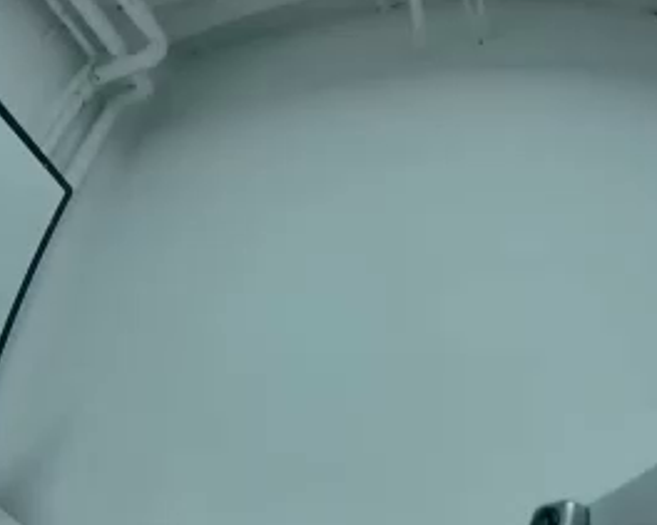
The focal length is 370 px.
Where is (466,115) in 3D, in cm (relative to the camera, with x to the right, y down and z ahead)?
(54.2, -58.0, 152.5)

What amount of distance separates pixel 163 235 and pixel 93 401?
73.7 centimetres

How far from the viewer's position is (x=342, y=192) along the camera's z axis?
1.409 m

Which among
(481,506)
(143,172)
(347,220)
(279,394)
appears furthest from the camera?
(143,172)

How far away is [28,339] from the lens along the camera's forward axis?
4.147 ft

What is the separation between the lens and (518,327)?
1.058m

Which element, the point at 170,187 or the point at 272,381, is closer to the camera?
the point at 272,381

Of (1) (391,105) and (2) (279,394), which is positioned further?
(1) (391,105)

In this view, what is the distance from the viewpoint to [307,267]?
126.5cm

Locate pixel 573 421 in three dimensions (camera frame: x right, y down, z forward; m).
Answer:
(0.671, 0.372, 0.901)

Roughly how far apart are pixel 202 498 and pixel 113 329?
758 mm

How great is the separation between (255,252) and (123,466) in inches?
34.56

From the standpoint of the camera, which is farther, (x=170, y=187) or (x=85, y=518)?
(x=170, y=187)

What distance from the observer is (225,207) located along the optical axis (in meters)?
1.483

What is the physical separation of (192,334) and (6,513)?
1049 mm

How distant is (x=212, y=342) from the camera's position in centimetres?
117.1

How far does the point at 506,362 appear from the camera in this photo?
1011mm

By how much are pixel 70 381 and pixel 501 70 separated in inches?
87.03

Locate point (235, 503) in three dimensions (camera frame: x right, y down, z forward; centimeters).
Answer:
(-23.8, 66.8, 87.7)

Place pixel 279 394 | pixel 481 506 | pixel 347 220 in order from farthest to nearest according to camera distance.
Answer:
pixel 347 220, pixel 279 394, pixel 481 506

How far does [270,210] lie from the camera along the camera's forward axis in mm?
1428

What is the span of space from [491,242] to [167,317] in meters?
1.106

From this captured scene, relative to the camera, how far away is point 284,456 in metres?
0.941
